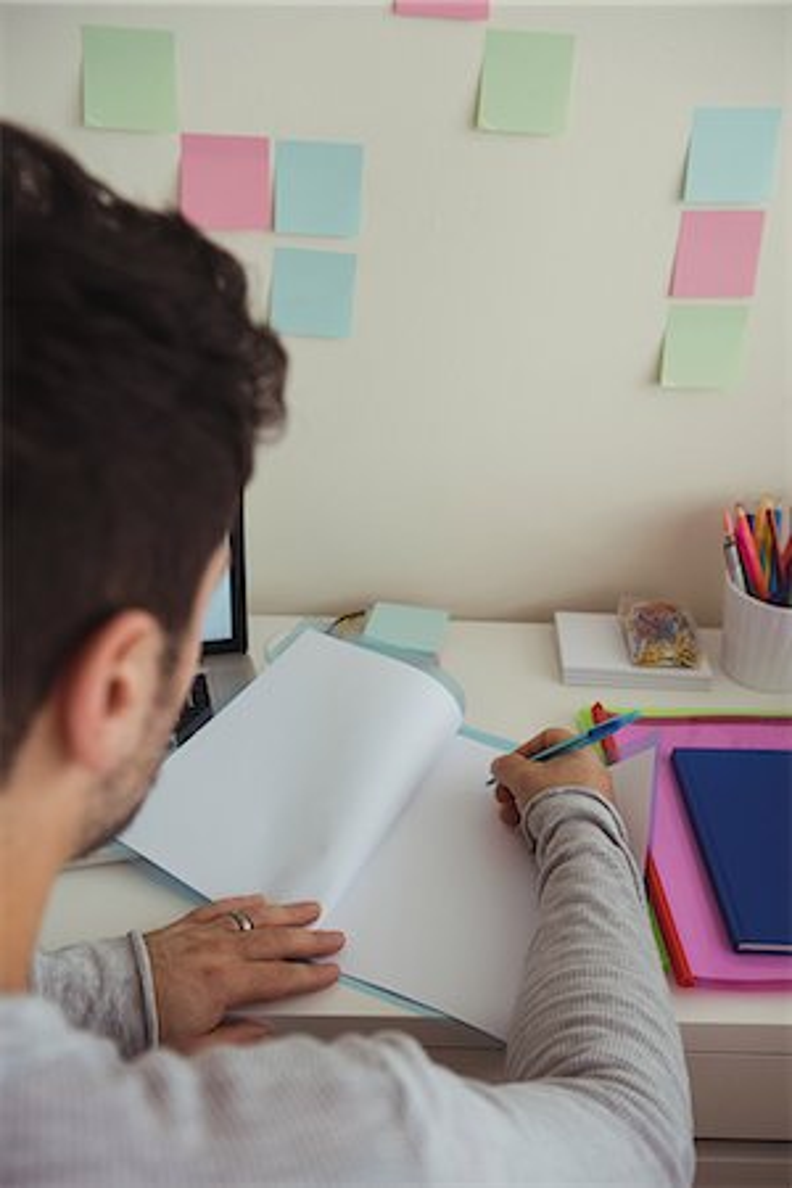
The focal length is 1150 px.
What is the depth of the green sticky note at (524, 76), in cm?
90.3
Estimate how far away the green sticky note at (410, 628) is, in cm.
109.0
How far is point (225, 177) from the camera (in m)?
0.95
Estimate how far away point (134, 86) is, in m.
0.91
